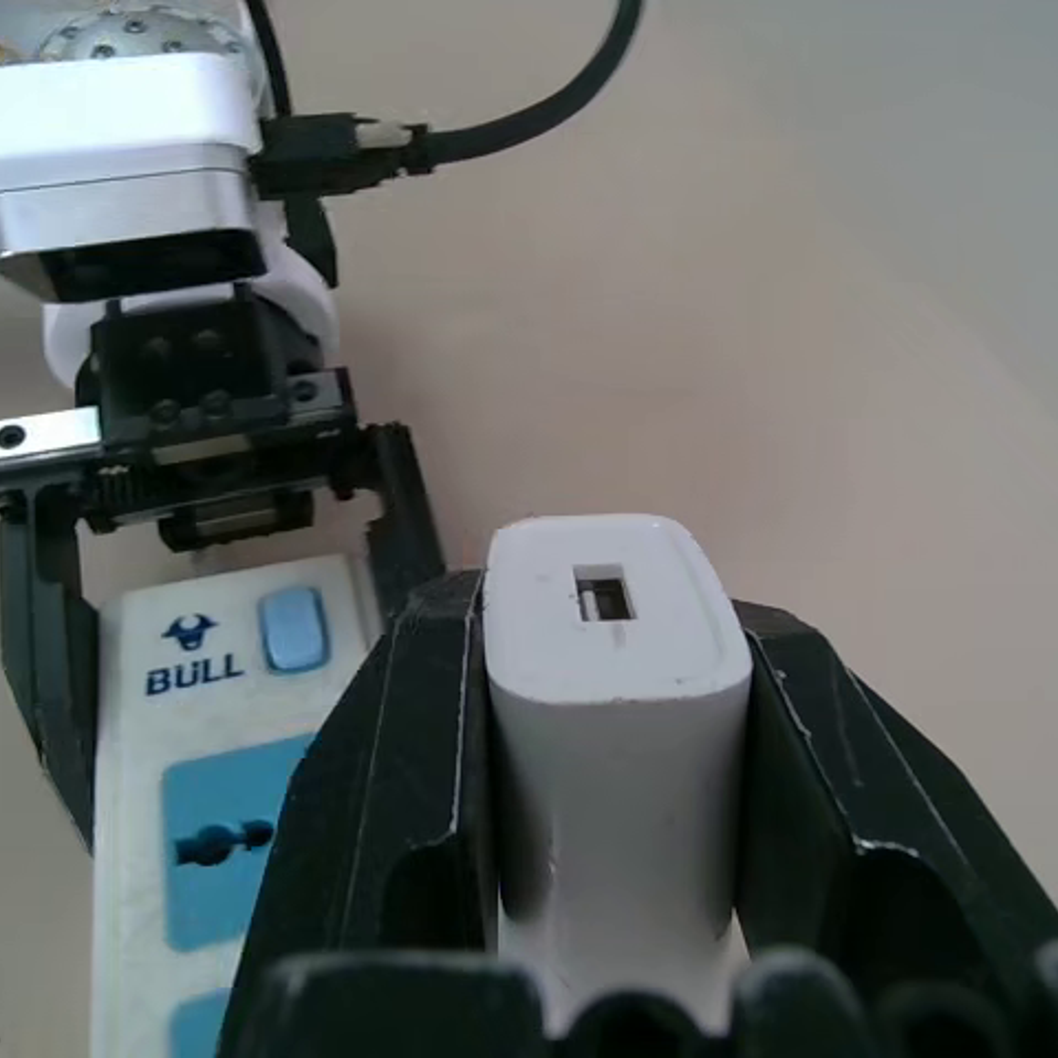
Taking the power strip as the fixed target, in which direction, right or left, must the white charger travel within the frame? left
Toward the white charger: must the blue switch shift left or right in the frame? right
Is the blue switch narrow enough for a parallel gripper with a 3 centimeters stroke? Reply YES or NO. YES.
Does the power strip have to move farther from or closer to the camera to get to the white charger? closer
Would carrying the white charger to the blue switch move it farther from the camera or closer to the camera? farther
